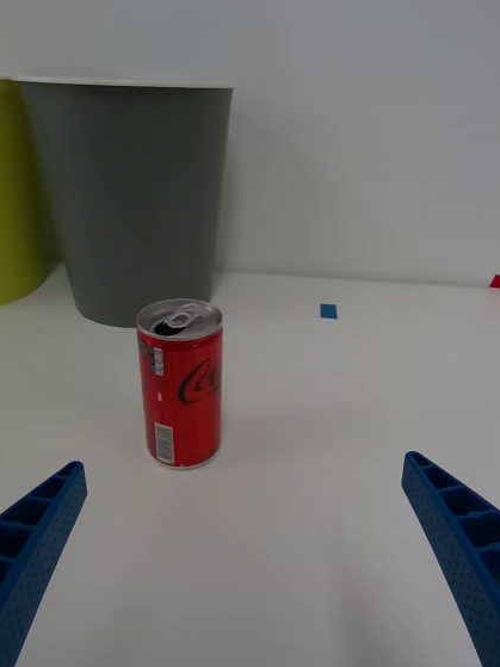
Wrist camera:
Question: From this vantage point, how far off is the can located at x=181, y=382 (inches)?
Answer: Approx. 10.9 in

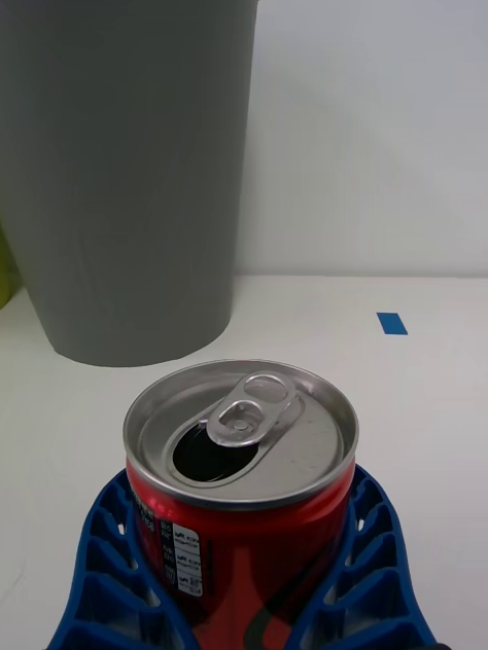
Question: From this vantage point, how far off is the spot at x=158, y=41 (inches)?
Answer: Approx. 7.7 in

